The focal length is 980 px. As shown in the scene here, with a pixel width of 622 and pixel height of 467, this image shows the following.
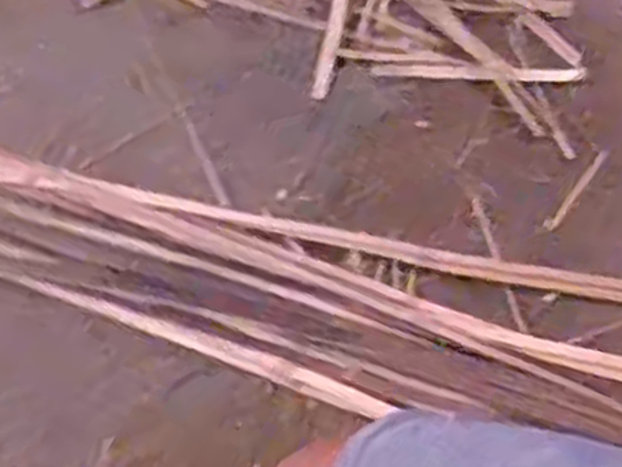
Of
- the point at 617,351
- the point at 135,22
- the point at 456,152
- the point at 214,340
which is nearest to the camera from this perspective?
the point at 617,351

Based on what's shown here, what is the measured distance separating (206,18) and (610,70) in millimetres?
505

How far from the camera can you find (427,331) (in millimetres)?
981

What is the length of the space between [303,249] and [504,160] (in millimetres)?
257

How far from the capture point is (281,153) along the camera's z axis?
47.70 inches

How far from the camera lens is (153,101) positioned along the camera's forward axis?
1278mm

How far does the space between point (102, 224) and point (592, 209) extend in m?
0.542

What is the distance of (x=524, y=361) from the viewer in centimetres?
93.9

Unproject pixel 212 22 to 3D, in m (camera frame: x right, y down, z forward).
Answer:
(-0.118, -0.263, 1.266)

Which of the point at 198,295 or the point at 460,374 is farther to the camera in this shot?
the point at 198,295

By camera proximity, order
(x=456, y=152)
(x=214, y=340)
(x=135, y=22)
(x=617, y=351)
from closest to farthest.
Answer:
1. (x=617, y=351)
2. (x=214, y=340)
3. (x=456, y=152)
4. (x=135, y=22)

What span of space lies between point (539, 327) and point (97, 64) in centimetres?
67.6

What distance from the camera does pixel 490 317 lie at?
39.00 inches

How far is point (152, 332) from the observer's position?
1068 millimetres

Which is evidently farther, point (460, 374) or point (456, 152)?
point (456, 152)

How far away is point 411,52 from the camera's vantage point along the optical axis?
1.194 m

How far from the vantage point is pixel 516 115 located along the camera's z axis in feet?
3.695

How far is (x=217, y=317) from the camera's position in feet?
3.435

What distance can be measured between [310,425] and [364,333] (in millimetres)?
102

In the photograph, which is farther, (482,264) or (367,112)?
(367,112)

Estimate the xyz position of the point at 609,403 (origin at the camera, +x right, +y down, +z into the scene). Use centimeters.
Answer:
(27.8, 16.1, 89.4)

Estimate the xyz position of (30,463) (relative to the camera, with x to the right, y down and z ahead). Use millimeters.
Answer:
(-264, 223, 1042)

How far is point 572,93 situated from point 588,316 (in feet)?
0.975
